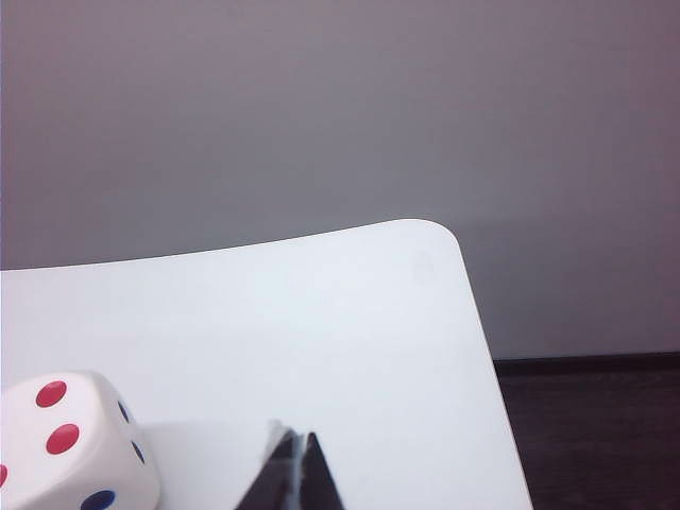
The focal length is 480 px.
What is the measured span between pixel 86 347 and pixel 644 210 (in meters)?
0.842

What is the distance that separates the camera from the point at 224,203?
847 mm

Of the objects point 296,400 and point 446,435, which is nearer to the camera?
point 446,435

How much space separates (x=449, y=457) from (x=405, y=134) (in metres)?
0.551

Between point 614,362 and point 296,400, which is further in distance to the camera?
point 614,362

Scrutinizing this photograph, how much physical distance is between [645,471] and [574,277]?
428 millimetres

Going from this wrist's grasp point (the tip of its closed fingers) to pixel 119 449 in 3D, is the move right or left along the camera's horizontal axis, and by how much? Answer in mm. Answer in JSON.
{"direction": "left", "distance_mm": 110}

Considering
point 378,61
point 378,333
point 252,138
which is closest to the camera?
point 378,333

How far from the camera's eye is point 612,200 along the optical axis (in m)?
0.806

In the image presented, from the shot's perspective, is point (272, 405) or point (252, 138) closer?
point (272, 405)

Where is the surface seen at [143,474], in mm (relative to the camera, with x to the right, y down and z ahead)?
(-114, 124, 273)

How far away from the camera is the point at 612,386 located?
112.8cm

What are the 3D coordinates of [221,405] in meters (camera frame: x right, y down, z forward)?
(-0.088, 0.107, 0.341)

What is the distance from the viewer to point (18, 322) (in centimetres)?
44.2

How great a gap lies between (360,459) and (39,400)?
18.3 cm

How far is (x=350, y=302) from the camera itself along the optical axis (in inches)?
16.07

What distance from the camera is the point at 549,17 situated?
64.0 centimetres

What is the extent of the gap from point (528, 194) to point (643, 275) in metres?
0.309

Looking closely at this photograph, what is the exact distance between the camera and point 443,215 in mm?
840

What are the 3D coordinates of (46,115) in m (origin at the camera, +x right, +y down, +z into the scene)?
(-0.471, -0.217, 0.763)

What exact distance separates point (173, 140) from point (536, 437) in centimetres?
94.7

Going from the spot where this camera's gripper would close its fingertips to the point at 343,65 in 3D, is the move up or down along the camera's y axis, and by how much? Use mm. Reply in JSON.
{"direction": "up", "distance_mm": 305}

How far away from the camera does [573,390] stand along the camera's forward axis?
1.135 m

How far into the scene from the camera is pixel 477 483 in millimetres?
278

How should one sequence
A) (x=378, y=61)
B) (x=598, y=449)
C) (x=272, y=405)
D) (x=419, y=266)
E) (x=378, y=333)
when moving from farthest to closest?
(x=598, y=449) > (x=378, y=61) > (x=419, y=266) > (x=378, y=333) > (x=272, y=405)

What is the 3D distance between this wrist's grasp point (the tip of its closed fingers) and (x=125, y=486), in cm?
21.3

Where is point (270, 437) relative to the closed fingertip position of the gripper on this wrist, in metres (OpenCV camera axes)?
(-0.041, 0.083, 0.221)
